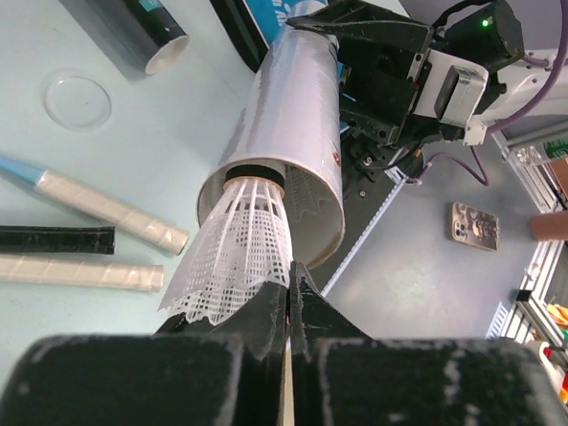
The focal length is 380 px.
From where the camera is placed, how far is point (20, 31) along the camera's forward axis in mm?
404

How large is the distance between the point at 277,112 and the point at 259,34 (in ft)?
1.238

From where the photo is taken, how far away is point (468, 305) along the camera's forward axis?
0.692 m

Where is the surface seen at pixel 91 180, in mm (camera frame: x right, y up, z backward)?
(-211, 36, -414)

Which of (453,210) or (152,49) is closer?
(152,49)

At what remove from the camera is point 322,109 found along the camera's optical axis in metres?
0.210

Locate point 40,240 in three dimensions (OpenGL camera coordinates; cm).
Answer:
(-23.1, -2.6, -35.7)

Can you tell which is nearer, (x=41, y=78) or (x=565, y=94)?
(x=41, y=78)

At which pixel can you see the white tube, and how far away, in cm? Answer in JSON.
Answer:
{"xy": [293, 123], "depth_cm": 18.3}

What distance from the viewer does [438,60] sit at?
1.092 ft

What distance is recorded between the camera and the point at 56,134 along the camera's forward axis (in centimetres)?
40.4

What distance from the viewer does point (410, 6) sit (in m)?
0.774

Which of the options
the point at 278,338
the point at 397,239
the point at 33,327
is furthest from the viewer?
the point at 397,239

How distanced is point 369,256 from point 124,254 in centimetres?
35.9

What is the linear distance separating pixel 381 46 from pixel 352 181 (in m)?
0.259

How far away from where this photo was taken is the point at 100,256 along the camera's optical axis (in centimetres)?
39.7

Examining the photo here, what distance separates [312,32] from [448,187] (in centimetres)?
49.4

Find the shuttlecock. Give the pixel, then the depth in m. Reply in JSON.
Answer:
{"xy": [240, 252], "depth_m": 0.132}

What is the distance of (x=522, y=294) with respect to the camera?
0.768 metres
